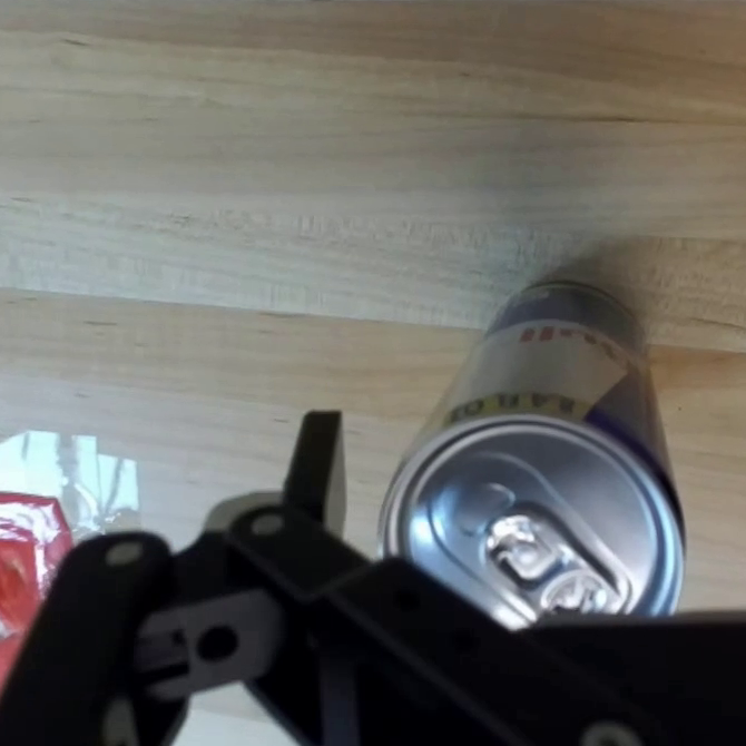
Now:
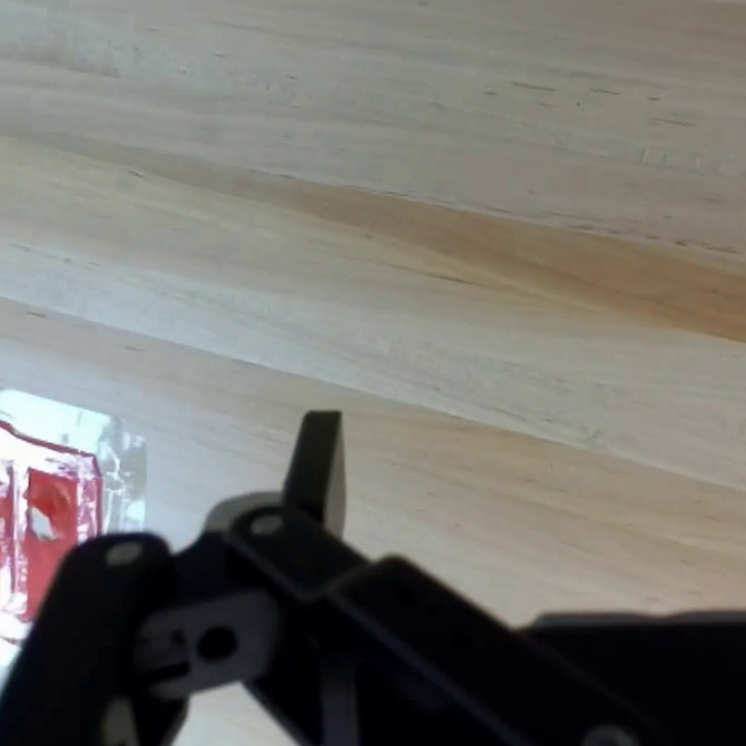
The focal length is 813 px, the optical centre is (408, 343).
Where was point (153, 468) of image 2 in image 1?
[148, 503]
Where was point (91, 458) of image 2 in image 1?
[52, 504]
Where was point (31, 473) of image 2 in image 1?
out of view
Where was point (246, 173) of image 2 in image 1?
[254, 7]
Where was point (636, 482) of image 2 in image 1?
out of view
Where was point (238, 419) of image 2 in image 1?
[278, 406]
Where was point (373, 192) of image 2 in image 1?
out of view
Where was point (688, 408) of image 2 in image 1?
out of view
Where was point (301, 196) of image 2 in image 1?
[348, 29]
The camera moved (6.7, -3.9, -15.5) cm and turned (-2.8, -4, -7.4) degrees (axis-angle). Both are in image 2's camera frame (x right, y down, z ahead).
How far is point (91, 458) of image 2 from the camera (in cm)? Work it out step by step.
Match in image 1: (52, 504)
Lens distortion: small
Corrected for the turn = (52, 504) rotated by (2.8, 4, 7.4) degrees = (105, 417)
Parallax in y = 417 - 458 = -41 px
Pixels from centre = 417 - 343 = 74 px
Depth = (focal length * move down - pixels from centre * move ahead) / parallax = (813 * (-3.9) - 74 * (-15.5)) / (-41) = (-3170.7 - (-1147)) / (-41) = -2023.7 / (-41) = 49.4 cm
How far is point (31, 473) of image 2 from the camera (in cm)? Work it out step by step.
Match in image 1: out of view, so can't triangulate
Estimated depth: about 51.1 cm
